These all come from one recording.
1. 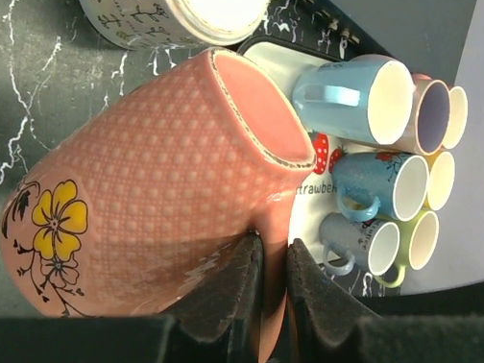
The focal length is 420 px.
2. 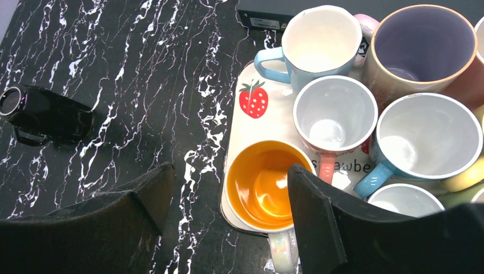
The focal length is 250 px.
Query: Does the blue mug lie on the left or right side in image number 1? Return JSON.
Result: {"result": "right"}
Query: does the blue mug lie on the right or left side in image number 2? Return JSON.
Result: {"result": "right"}
